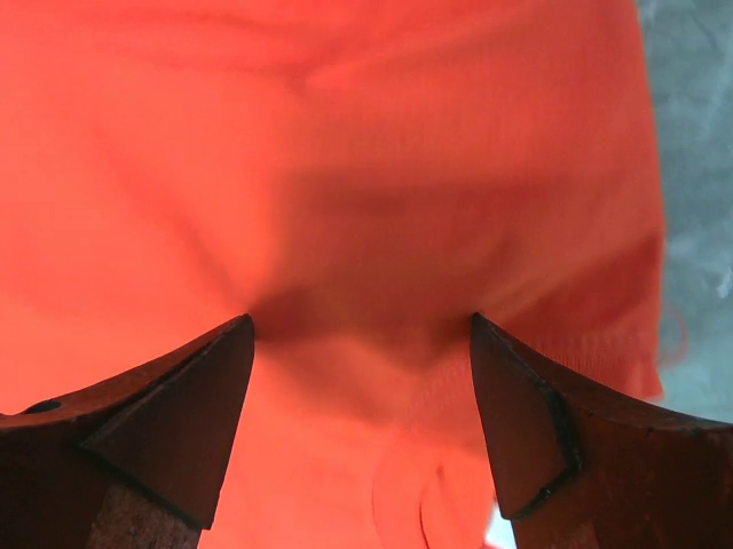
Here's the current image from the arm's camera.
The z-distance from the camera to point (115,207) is 0.146m.
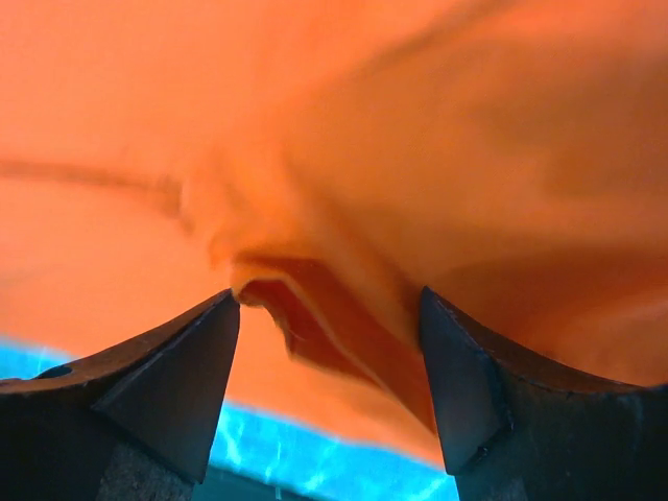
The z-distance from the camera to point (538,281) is 0.136m.
